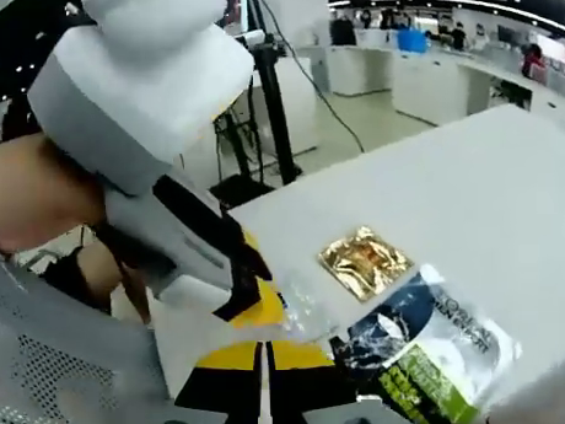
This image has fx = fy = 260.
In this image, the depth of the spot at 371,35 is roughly 2.51m.
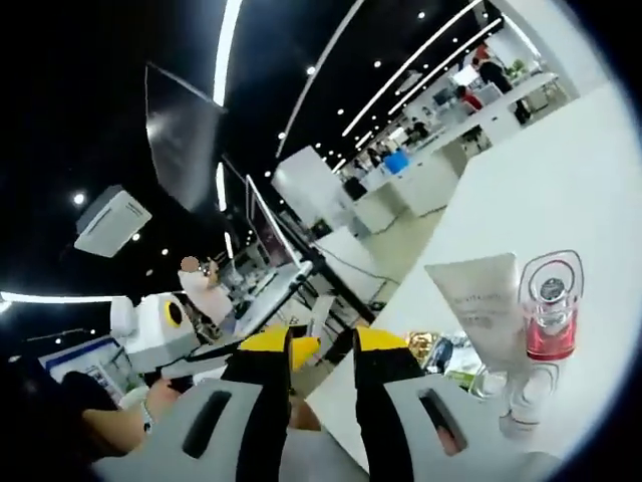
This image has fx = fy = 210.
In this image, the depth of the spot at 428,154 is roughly 2.24m.
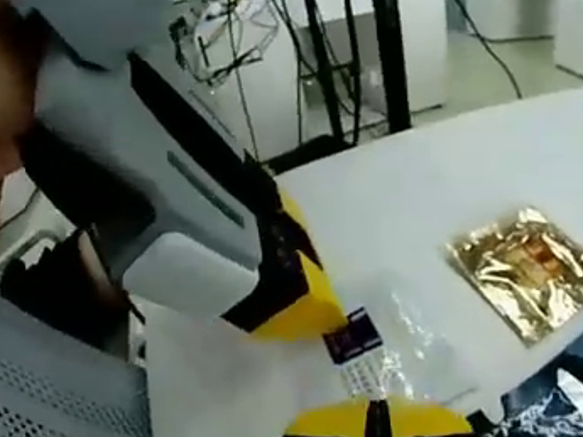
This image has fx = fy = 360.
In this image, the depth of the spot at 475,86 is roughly 1.96m.
